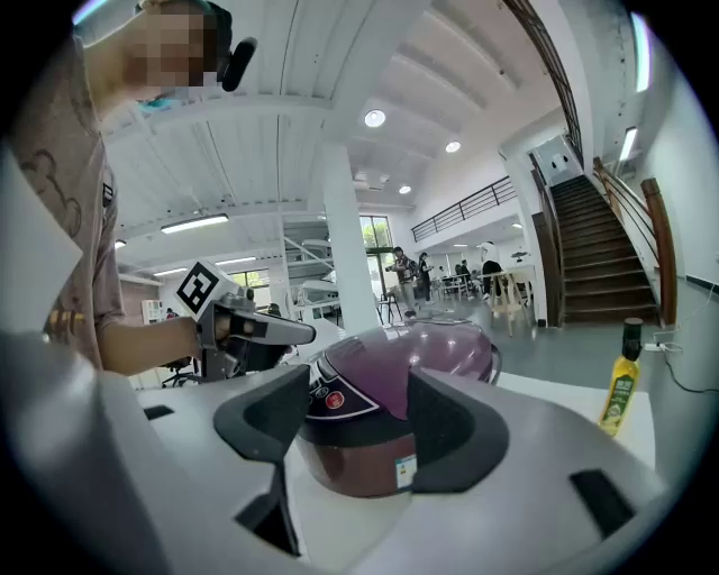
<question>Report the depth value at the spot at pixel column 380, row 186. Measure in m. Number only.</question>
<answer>6.343</answer>
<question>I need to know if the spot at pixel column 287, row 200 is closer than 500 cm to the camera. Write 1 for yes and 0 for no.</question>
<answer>1</answer>
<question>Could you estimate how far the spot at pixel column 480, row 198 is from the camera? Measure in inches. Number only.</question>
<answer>197.1</answer>
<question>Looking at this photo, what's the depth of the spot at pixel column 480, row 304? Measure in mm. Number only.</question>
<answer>3450</answer>
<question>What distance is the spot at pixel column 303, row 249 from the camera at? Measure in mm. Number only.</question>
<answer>1562</answer>
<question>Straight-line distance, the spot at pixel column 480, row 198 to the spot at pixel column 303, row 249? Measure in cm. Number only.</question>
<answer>663.2</answer>
